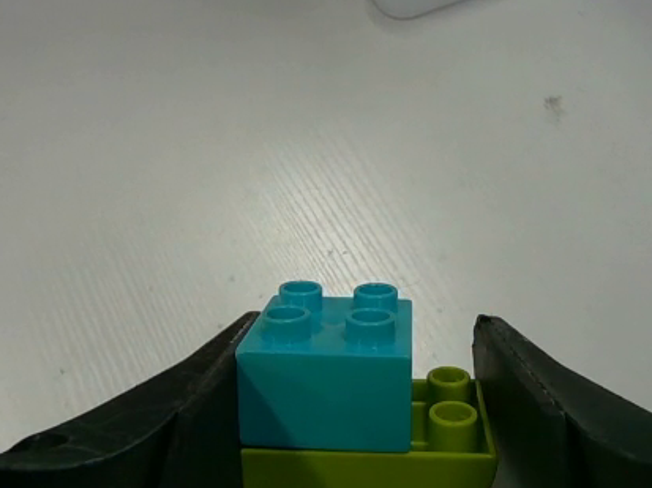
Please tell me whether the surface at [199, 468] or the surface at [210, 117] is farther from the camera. the surface at [210, 117]
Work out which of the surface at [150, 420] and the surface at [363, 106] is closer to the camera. the surface at [150, 420]
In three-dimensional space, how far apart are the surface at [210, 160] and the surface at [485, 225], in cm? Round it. about 16 cm
